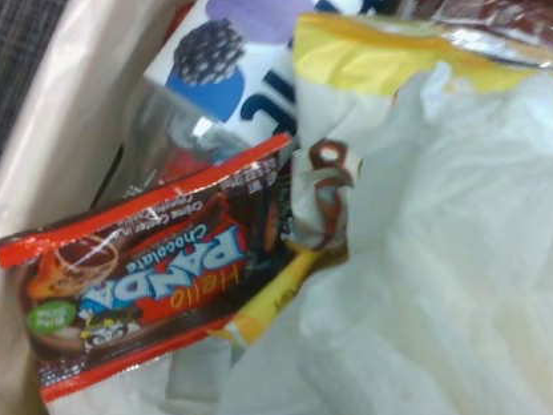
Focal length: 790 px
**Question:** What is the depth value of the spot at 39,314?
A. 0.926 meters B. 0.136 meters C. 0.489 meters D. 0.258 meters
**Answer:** D.

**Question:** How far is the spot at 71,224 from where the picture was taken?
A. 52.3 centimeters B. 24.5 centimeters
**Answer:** B.

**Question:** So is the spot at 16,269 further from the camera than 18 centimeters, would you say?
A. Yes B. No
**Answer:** A.

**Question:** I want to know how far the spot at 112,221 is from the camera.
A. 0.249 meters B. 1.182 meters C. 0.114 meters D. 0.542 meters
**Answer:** A.

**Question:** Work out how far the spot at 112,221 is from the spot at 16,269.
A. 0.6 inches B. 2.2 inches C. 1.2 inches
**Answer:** C.

